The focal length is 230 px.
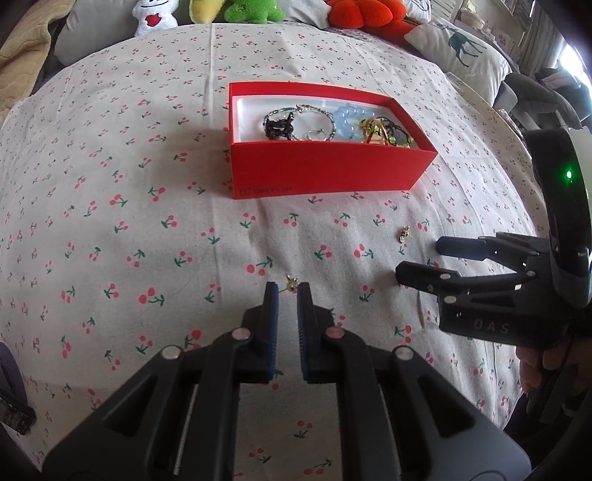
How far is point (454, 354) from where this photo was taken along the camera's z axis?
12.6 centimetres

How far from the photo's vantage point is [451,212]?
203mm

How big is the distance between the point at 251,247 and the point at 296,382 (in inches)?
3.66

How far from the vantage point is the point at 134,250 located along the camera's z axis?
0.134 meters

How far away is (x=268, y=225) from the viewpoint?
0.166 m

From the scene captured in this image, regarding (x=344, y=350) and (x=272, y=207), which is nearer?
(x=344, y=350)

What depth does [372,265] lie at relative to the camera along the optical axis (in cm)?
16.2

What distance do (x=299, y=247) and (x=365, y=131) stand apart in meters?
0.116

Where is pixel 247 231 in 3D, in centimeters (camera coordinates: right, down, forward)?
(-2.7, -0.2, 16.1)

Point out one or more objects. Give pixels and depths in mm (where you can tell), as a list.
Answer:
- pale blue bead bracelet (347,120)
- red box (326,173): 168 mm
- cherry-print bedsheet (110,177): 156 mm
- small gold earring (292,283)

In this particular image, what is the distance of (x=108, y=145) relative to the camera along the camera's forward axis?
173mm

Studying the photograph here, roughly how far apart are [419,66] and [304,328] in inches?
24.33

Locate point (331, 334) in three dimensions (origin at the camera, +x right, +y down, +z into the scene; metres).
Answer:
(0.017, 0.037, 0.076)

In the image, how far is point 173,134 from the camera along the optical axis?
0.618ft

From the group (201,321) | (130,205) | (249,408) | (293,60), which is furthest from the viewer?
(293,60)

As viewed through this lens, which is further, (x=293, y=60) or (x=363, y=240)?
(x=293, y=60)

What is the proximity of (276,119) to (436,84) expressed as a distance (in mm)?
499

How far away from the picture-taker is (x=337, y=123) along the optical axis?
7.06 inches
